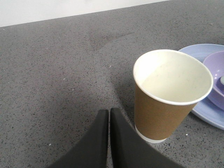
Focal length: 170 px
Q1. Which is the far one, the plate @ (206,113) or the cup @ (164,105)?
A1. The more distant is the plate.

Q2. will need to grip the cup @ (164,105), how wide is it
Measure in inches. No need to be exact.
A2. Around 3 inches across.

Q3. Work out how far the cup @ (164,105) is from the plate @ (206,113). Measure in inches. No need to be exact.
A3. I get 7 inches.

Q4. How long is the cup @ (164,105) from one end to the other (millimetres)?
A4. Best guess, 118 millimetres.

